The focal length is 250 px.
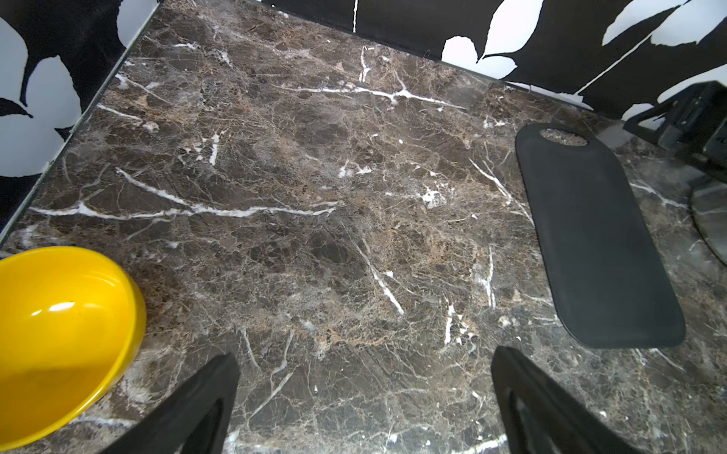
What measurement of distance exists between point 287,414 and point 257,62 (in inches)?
15.55

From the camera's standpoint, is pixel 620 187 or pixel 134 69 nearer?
pixel 134 69

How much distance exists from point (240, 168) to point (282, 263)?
0.381ft

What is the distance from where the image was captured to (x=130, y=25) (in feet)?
1.20

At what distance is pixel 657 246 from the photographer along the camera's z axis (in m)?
0.39

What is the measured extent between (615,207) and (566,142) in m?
0.12

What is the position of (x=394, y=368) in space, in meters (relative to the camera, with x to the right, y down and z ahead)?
(0.037, 0.139, 0.254)

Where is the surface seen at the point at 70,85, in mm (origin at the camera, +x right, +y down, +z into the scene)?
(-341, -150, 303)

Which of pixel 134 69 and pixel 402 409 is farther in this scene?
pixel 134 69

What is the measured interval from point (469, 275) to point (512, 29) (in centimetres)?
38.2

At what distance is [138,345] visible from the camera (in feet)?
0.63

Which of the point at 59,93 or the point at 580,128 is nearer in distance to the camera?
the point at 59,93

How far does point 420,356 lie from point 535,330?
150mm

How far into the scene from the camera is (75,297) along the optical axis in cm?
20.5

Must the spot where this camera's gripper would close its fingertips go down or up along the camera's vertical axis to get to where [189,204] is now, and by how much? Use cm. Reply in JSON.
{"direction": "up", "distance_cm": 6.5}

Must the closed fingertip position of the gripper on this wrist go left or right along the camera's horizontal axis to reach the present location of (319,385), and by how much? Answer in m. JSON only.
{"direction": "left", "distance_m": 0.035}

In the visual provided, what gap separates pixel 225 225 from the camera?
26.9cm

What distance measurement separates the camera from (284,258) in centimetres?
27.0

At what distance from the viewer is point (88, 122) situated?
27.6 centimetres

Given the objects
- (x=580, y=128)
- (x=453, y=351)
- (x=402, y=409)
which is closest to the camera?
(x=402, y=409)

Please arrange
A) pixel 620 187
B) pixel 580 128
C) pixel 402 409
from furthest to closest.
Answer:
pixel 580 128
pixel 620 187
pixel 402 409

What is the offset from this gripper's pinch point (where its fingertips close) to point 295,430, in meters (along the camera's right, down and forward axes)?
(-0.054, 0.120, 0.126)

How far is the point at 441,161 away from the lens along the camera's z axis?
14.23 inches

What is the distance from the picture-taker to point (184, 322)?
0.23 meters

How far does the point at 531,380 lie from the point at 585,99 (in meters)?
0.62

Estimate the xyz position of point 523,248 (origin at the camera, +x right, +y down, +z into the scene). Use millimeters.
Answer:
(220, 35, 339)

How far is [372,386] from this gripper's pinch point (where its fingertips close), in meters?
0.18
